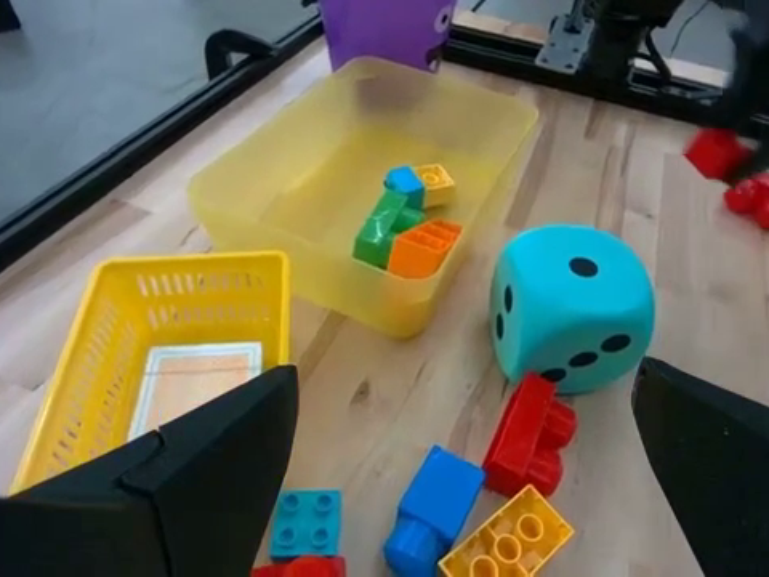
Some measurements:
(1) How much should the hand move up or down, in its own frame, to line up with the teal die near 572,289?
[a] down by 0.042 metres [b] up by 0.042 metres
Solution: [a]
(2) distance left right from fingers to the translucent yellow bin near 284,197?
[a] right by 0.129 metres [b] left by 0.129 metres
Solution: [b]
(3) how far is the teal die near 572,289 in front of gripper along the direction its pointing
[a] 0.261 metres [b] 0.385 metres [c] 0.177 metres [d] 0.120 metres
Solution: [c]
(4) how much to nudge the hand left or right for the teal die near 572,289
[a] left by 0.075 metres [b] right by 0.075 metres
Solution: [b]
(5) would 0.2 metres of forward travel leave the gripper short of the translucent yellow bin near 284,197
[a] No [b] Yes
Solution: [b]
